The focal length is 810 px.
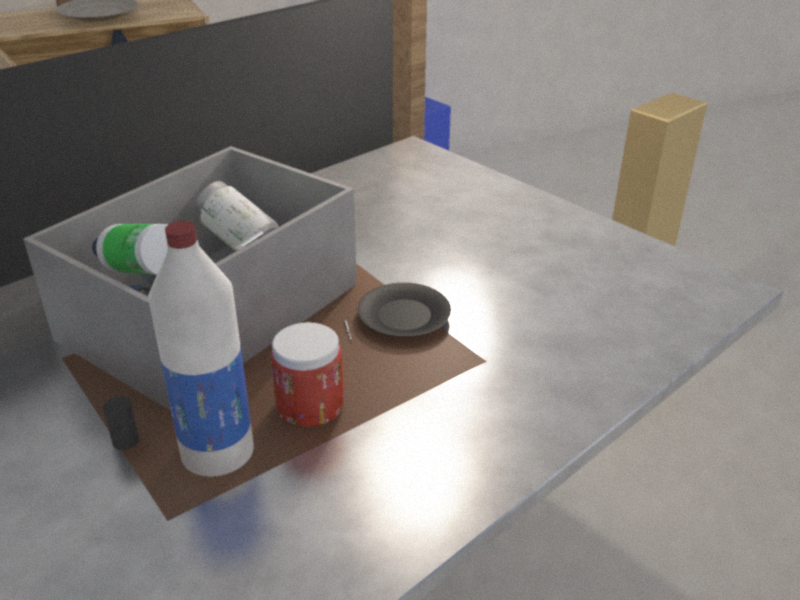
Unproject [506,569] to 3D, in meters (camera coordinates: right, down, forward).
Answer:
(0.253, 0.640, 1.926)

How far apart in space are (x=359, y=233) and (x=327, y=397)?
49.7 centimetres

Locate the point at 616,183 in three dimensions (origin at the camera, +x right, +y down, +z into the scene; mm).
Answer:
(972, -523, 3643)

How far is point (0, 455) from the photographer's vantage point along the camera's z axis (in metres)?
0.99

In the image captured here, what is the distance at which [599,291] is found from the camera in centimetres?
129.3

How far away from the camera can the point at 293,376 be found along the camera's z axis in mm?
980

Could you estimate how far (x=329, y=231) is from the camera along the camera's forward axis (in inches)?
47.18

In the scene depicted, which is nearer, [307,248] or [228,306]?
[228,306]

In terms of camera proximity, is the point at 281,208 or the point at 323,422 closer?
the point at 323,422

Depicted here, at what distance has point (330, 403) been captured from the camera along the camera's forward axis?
1.02 meters

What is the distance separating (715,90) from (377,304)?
3775 millimetres

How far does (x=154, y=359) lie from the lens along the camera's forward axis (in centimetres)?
101.7

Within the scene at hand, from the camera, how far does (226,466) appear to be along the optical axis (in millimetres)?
958

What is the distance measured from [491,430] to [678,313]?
405 mm

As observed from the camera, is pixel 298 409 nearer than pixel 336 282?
Yes

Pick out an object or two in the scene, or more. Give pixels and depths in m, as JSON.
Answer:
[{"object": "jar", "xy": [307, 374], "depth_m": 0.979}, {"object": "bottle", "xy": [201, 356], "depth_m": 0.862}]

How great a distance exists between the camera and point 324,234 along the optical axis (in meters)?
1.19

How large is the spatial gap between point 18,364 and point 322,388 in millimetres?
459
